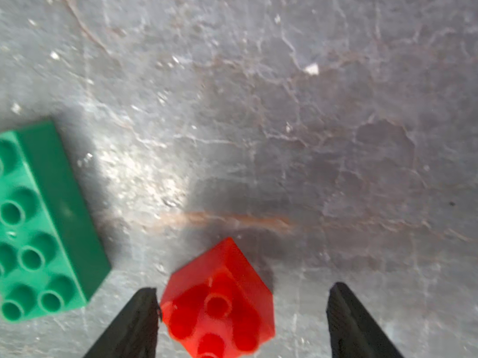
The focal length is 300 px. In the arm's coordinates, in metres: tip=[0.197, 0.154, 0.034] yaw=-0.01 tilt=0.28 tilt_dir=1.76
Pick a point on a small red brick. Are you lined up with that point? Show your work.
Small red brick: pixel (219, 308)
Going straight down, the gripper lands at: (243, 296)
Gap right in the image ≈ -0.008 m
Gap up in the image ≈ -0.003 m
Image right, in the arm's axes = (cos(yaw), sin(yaw)) = (cos(-0.01), sin(-0.01)) = (1.000, -0.010)
Image up, in the arm's axes = (-sin(yaw), cos(yaw)) = (0.010, 1.000)
Move = gap right × image right + gap up × image up = -0.008 × (1.000, -0.010) + (-0.003) × (0.010, 1.000) = (-0.008, -0.003) m
Target = tip + move = (0.197, 0.154) + (-0.008, -0.003) = (0.189, 0.151) m
Distance to move = √((-0.008)² + (-0.003)²) = 0.009 m
Lined up (within 0.02 m)? 0.009 < 0.02, so yes
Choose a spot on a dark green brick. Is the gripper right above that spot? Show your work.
Dark green brick: pixel (23, 221)
Going straight down, the gripper lands at: (243, 296)
Gap right in the image ≈ -0.072 m
Gap up in the image ≈ 0.026 m
Image right, in the arm's axes = (cos(yaw), sin(yaw)) = (cos(-0.01), sin(-0.01)) = (1.000, -0.010)
Image up, in the arm's axes = (-sin(yaw), cos(yaw)) = (0.010, 1.000)
Move = gap right × image right + gap up × image up = -0.072 × (1.000, -0.010) + 0.026 × (0.010, 1.000) = (-0.072, 0.027) m
Target = tip + move = (0.197, 0.154) + (-0.072, 0.027) = (0.125, 0.181) m
Distance to move = √((-0.072)² + 0.027²) = 0.077 m
Lined up (within 0.02 m)? 0.077 ≥ 0.02, so no
